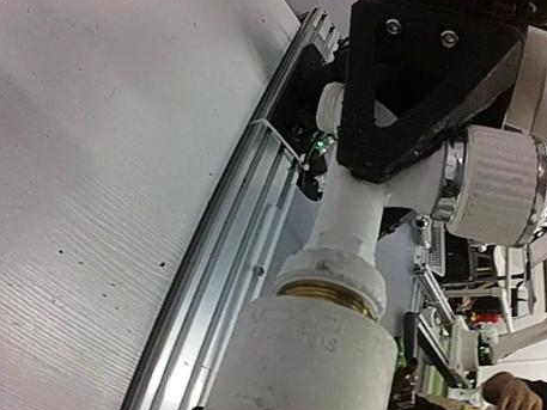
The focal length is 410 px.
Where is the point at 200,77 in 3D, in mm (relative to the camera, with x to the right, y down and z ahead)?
(-82, -143, 437)

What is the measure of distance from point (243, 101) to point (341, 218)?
412 mm

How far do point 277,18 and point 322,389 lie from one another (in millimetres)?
605

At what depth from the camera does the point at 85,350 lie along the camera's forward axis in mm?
283

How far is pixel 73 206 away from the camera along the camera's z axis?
0.982 feet

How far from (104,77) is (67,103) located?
0.05 meters

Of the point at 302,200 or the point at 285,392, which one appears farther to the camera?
the point at 302,200

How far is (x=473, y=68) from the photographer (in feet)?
0.38

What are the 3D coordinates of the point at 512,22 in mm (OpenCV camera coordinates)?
(86, -67, 120)

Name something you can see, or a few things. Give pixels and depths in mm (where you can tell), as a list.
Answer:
- brass-coloured thread (329, 292)
- fitting (303, 379): 67 mm

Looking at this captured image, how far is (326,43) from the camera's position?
65.6 cm

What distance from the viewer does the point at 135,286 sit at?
0.33m

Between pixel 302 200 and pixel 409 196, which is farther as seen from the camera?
pixel 302 200

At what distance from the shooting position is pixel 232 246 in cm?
42.1

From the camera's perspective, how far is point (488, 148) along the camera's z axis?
0.372 ft

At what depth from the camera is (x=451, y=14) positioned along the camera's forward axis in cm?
12.8

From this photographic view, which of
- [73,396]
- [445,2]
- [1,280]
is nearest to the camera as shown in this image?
[445,2]

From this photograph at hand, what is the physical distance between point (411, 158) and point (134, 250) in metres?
0.28
